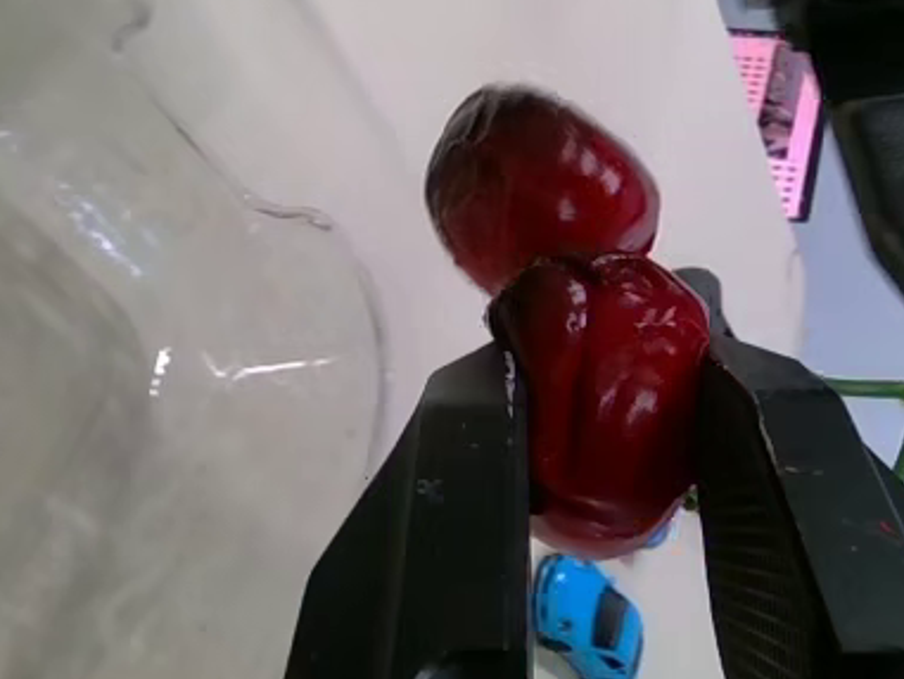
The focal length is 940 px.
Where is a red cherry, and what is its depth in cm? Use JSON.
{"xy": [527, 181], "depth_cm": 10.4}
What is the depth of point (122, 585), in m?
0.238
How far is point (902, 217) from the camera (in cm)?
14.6
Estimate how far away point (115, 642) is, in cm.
23.5
